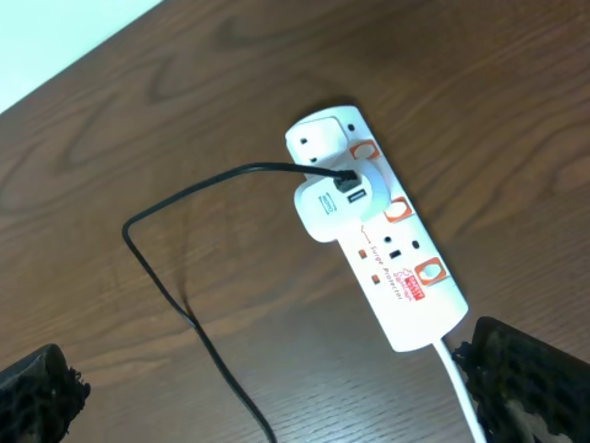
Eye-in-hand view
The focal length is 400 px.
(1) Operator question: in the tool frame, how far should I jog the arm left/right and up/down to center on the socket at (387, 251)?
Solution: 0.104 meters right, then 0.083 meters down
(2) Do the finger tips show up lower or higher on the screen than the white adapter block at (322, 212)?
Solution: Lower
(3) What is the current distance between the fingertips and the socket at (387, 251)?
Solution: roughly 0.245 meters
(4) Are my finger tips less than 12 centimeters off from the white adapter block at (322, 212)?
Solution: No
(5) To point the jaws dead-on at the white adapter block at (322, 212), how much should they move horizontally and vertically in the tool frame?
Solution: 0.050 meters right, then 0.050 meters down
